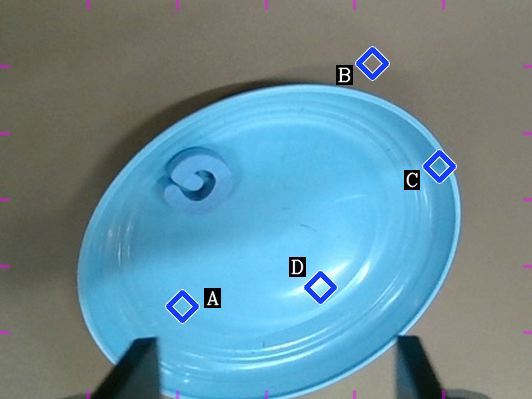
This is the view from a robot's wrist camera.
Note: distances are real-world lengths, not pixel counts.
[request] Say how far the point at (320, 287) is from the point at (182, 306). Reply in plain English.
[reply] The distance from the point at (320, 287) to the point at (182, 306) is 8 centimetres.
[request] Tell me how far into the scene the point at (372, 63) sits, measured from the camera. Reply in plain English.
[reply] Looking through the camera, the point at (372, 63) is about 24 centimetres away.
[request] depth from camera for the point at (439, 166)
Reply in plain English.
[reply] Relative to the camera, the point at (439, 166) sits at a depth of 25 centimetres.
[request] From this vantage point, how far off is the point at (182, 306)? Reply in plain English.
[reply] The z-distance from the camera to the point at (182, 306) is 28 centimetres.
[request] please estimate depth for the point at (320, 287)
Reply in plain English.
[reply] Seen from the camera, the point at (320, 287) lies at a depth of 30 centimetres.
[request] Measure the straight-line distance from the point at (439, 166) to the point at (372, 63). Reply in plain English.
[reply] The distance from the point at (439, 166) to the point at (372, 63) is 6 centimetres.
